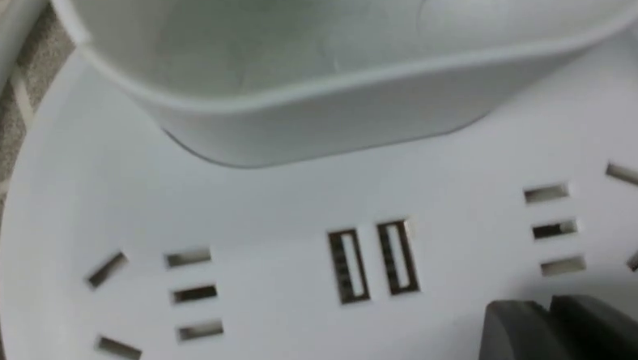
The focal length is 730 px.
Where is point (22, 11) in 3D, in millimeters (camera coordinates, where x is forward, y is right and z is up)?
(152, -63, 36)

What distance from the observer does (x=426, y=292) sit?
0.129 meters

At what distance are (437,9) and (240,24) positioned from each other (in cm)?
3.5

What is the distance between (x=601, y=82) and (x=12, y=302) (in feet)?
0.365

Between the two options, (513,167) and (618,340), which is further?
(513,167)

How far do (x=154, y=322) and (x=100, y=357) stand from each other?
1.1cm

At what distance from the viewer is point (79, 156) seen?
12.7cm

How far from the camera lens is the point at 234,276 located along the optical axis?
127 millimetres

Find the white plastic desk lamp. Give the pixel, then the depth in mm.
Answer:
(312, 357), 126 mm

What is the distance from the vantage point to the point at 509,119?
13.2cm

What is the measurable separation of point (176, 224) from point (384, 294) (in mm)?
38

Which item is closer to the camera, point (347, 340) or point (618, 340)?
point (618, 340)

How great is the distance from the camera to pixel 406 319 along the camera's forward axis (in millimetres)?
128

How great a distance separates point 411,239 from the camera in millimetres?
129

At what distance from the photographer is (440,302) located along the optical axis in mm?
129

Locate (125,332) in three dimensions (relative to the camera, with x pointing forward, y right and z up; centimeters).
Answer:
(12.5, -3.3, -2.6)

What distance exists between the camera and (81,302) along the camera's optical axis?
125mm
